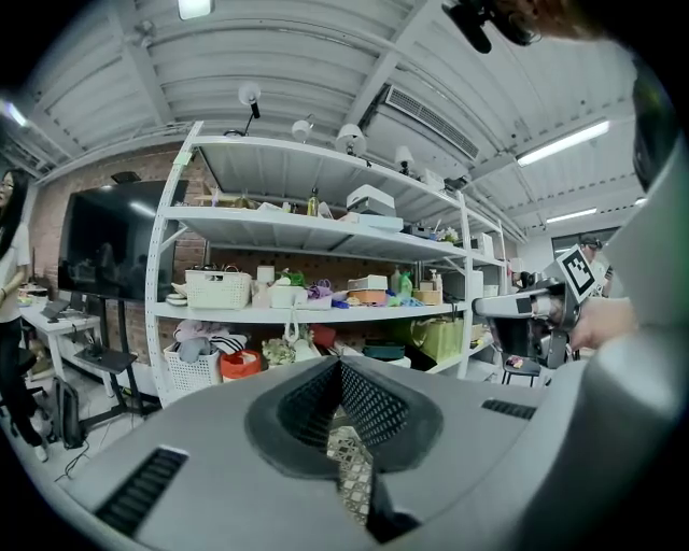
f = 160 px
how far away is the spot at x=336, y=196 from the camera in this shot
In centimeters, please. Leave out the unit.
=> 122.0
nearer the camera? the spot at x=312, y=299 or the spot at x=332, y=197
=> spot at x=312, y=299
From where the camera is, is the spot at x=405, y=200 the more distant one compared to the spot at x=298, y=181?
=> Yep.
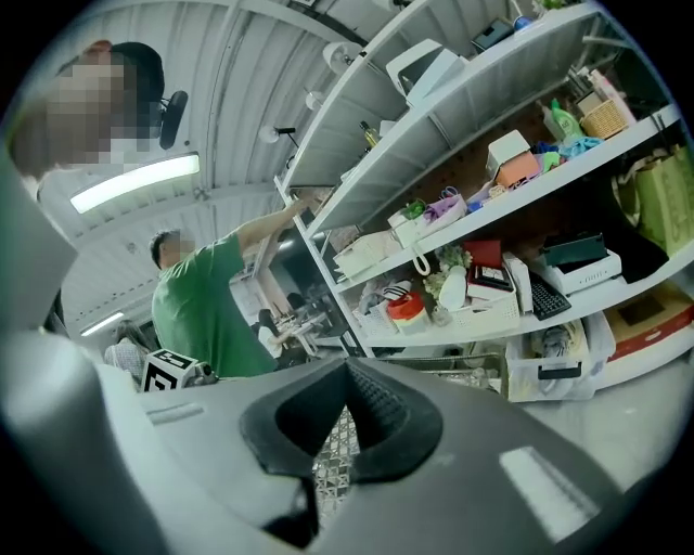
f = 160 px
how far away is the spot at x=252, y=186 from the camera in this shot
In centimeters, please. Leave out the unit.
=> 193.0
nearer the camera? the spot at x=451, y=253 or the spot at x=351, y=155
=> spot at x=451, y=253
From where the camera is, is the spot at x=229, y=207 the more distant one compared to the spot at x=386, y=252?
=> Yep.
